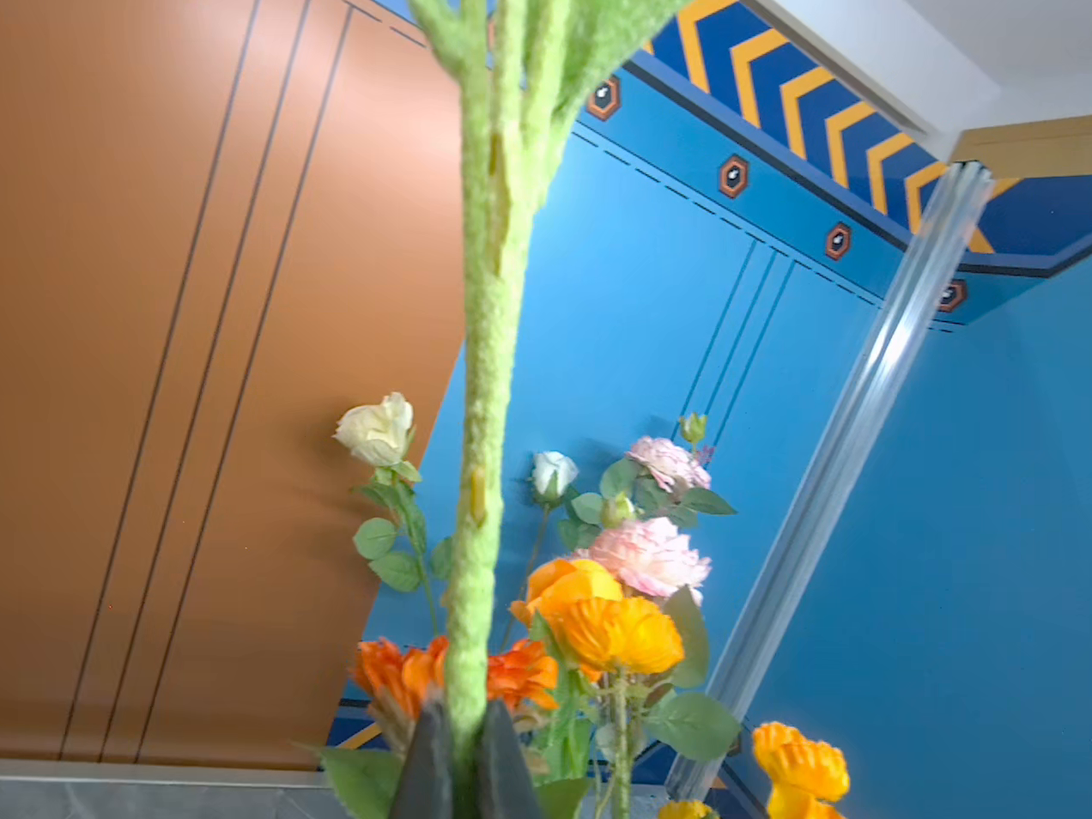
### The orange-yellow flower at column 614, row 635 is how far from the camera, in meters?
0.285 meters

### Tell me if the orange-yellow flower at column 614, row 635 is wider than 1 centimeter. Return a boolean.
True

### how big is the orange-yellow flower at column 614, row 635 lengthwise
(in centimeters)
6.2 centimeters

